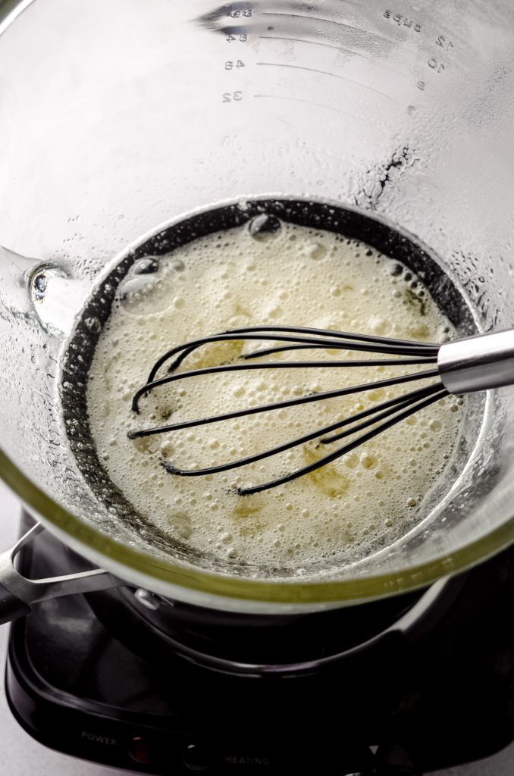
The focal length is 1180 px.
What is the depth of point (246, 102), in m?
0.50
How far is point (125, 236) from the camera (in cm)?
50.5
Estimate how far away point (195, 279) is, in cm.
49.8
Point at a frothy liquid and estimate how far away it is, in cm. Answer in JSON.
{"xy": [246, 301], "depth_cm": 49.4}
